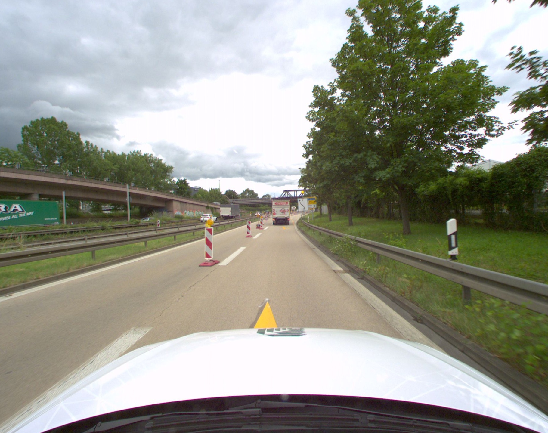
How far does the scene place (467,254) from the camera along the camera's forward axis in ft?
28.1

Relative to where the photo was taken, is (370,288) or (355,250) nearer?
(370,288)

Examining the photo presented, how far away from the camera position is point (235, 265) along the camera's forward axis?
9.56 metres

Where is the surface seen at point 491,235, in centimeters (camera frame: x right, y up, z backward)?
(851, -74, -1132)

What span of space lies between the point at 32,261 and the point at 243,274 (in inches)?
217

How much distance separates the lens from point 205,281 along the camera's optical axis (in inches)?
285

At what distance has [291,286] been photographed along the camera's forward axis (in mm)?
6562

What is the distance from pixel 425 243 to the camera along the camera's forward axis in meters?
11.0

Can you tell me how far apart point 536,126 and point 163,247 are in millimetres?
14649

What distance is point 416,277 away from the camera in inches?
234

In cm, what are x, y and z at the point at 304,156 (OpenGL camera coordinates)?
(161, 312, -1533)

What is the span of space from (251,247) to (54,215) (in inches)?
1218

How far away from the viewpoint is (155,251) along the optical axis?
13938mm

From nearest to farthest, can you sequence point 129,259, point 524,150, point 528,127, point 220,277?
point 528,127, point 220,277, point 129,259, point 524,150

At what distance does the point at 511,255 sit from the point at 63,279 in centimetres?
1186

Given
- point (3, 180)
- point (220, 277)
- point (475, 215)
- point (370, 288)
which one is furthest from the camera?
point (3, 180)

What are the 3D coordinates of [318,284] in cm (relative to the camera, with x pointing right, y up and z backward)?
(103, -155, -671)

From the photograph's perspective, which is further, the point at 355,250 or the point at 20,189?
the point at 20,189

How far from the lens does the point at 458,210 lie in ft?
57.2

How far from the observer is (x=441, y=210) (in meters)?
19.2

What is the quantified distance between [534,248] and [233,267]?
332 inches

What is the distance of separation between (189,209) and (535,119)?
264 feet
